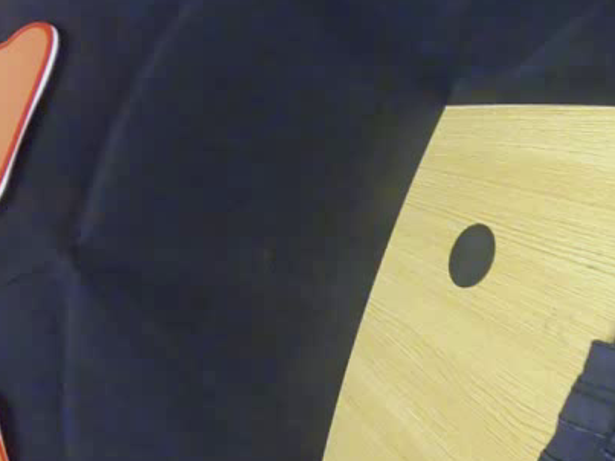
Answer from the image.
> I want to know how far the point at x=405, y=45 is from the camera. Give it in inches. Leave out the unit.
17.0
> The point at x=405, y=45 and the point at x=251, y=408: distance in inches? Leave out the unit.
16.6
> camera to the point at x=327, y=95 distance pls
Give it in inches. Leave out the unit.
16.6
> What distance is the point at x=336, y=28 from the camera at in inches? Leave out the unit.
16.0
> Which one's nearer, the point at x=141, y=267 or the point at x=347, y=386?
point at x=141, y=267
